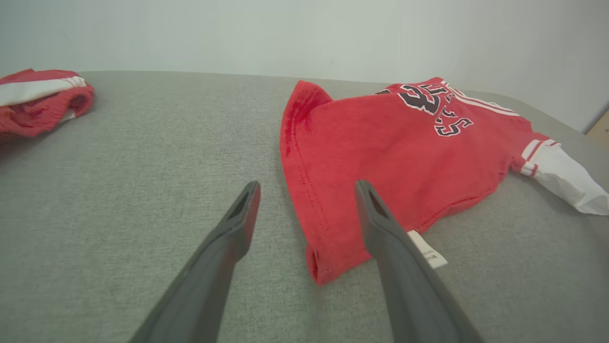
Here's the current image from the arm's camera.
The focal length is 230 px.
- Give me the depth of point (217, 157).
1. 21.0 cm
2. 89.5 cm
3. 43.4 cm
- 1
- Depth order question: does point (472, 105) come after point (237, 217) going away from the camera?
1. Yes
2. No
- 1
- distance point (361, 148) and point (237, 217)
1. 4.8 cm
2. 8.2 cm
3. 14.2 cm
4. 2.8 cm
- 3
- nearer the camera? point (361, 148) or point (61, 41)
1. point (61, 41)
2. point (361, 148)
- 2
